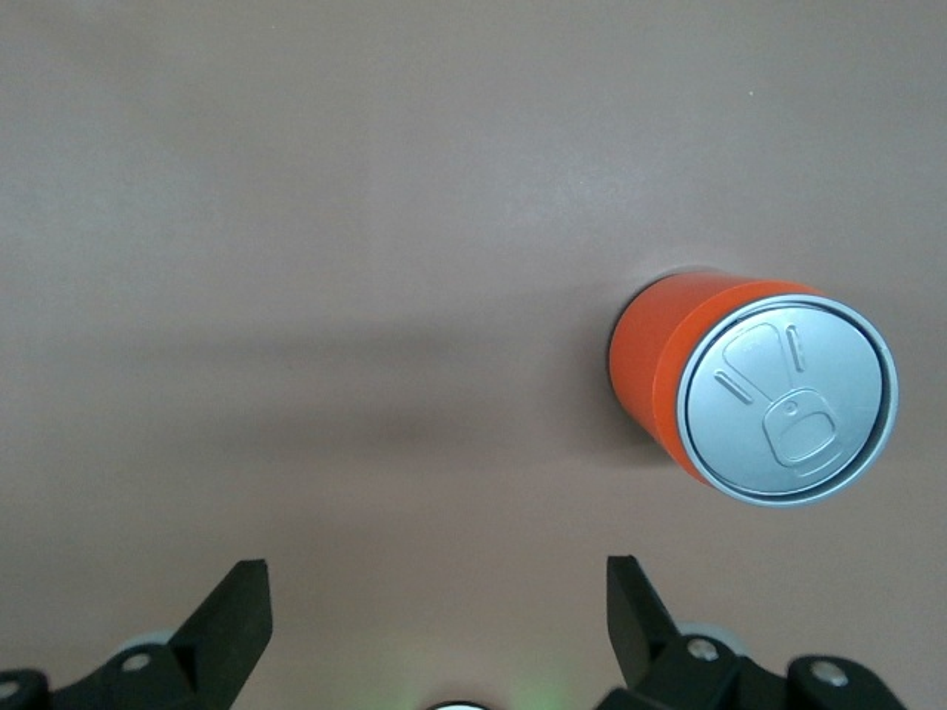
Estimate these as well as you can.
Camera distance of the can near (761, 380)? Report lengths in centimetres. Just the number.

42.5

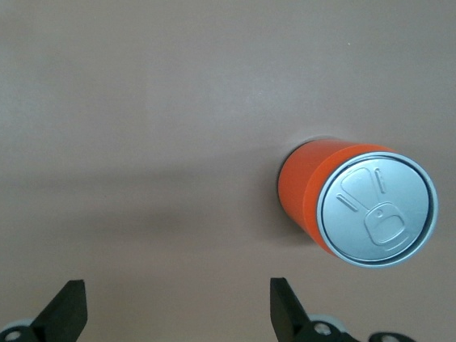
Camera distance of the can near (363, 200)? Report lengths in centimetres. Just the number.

42.8

